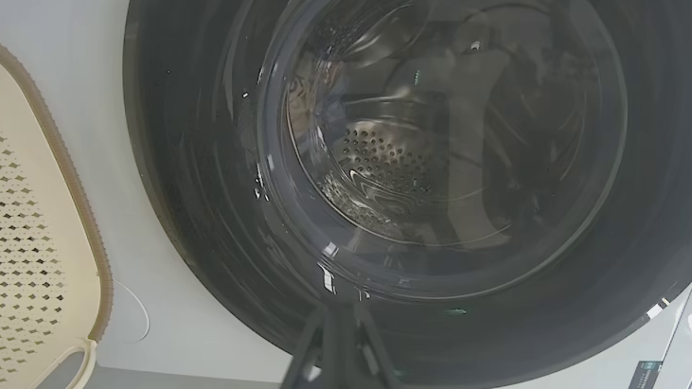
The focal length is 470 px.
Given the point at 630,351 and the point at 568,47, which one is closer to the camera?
the point at 568,47

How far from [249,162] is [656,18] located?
0.296 m

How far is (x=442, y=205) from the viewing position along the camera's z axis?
15.82 inches

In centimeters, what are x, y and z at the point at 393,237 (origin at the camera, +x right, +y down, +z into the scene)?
(4.3, 4.0, 42.0)

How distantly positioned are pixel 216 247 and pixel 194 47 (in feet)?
0.521

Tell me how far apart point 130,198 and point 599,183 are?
40.6cm

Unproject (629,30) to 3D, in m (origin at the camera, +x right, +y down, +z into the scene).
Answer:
(0.182, -0.105, 0.300)

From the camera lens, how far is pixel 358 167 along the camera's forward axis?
0.405 meters

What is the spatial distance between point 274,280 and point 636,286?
0.298 meters

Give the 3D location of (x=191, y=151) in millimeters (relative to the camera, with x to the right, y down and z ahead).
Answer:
(-119, -32, 361)

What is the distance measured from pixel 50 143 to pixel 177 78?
0.148 m

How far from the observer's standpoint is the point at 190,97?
1.135 feet

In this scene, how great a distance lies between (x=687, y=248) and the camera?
32.7cm

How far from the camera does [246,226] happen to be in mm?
394

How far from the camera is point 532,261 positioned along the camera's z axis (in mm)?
387

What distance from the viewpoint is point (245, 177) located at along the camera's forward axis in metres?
0.384

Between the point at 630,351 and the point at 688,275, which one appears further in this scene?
the point at 630,351

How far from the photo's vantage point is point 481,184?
387 millimetres

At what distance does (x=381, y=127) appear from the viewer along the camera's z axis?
15.30 inches

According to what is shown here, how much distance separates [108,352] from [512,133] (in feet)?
1.706
